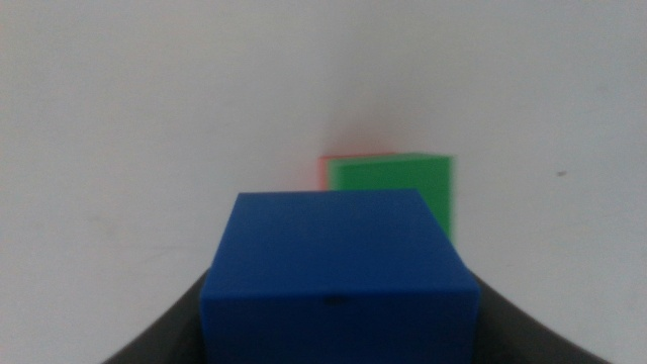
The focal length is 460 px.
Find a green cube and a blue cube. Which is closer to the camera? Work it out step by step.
Green cube: at (419, 171), depth ≈ 20.0 cm
Blue cube: at (340, 284), depth ≈ 10.0 cm
Comparison: 10.0 < 20.0
Answer: blue cube
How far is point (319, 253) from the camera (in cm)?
11.3
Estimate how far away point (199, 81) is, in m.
0.280
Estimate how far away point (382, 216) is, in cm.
13.6
